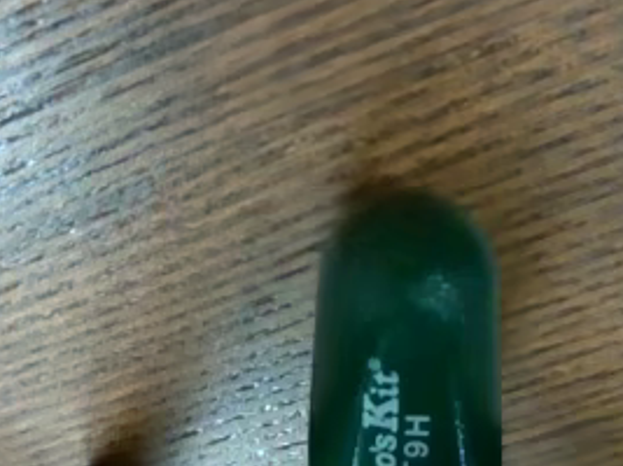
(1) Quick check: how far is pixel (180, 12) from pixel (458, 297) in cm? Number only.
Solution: 3.7
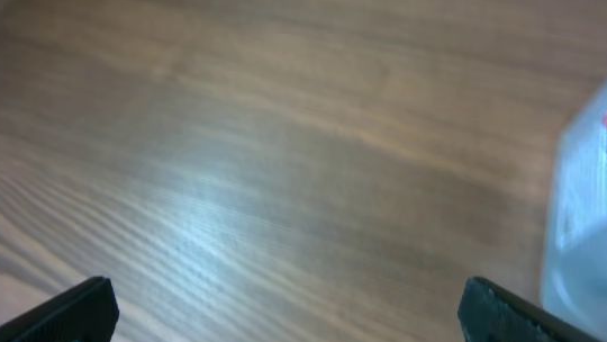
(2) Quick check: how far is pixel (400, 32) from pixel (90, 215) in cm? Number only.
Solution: 35.0
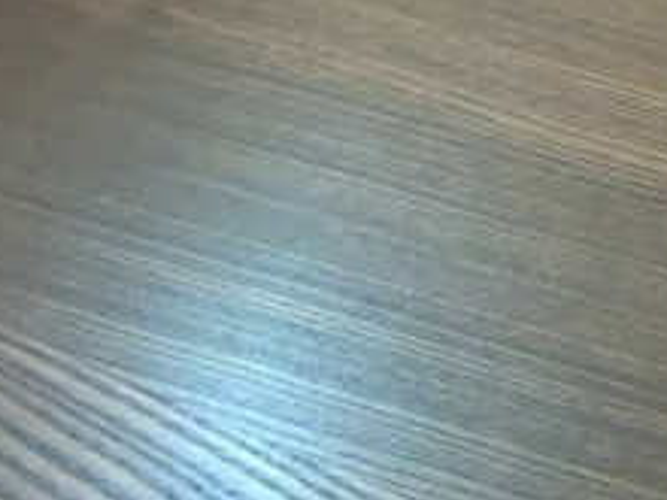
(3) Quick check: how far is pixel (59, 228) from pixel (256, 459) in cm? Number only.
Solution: 10.7
